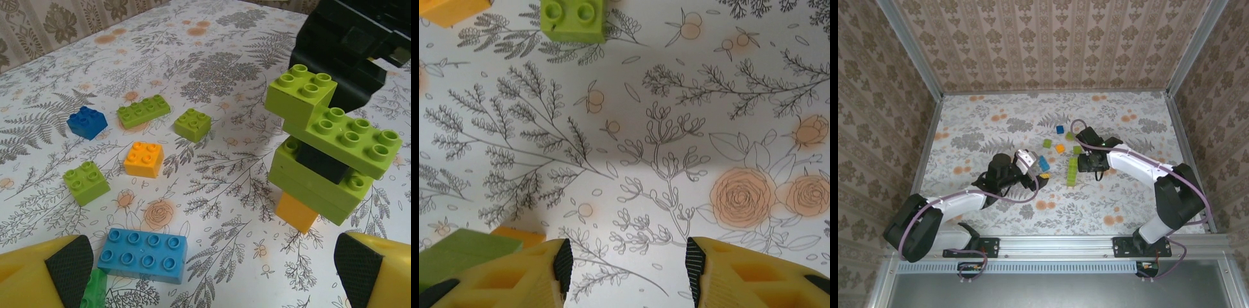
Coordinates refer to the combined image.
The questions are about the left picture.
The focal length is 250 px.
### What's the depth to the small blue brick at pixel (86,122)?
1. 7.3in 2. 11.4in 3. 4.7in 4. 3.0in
2

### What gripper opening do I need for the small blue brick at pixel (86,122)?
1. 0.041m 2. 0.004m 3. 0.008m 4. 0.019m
1

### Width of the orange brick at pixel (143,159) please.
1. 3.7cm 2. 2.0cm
1

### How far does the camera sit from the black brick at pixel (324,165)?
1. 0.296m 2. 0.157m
2

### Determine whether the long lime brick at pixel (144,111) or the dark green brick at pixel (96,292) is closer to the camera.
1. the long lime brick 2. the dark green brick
2

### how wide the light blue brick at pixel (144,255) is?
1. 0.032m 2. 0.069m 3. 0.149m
1

